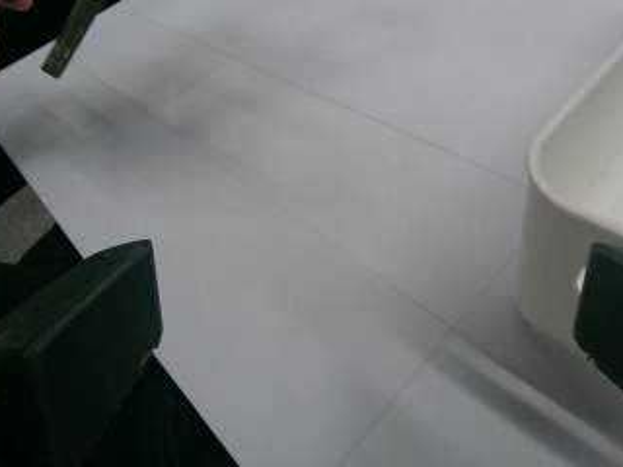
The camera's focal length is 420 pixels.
Operator: From this vantage point, how far off is the point at 265,314? Answer in a sentence.
Robot: The depth at the point at 265,314 is 225 millimetres.
Operator: If I'm looking through this camera, how far away is the point at 614,35? Answer in a sentence.
Robot: Judging by eye, the point at 614,35 is 278 millimetres from the camera.
Operator: What's the 3D distance the point at 228,59 to the point at 386,409? Answer in a sentence.
Robot: Going straight from the point at 228,59 to the point at 386,409 covers 330 millimetres.
Operator: is the point at 135,399 further away than 89 millimetres from cam
(yes/no)
Robot: yes
Operator: What's the 3D distance the point at 265,314 to the point at 614,35? Answer in a sentence.
Robot: The segment joining the point at 265,314 and the point at 614,35 has a length of 295 millimetres.
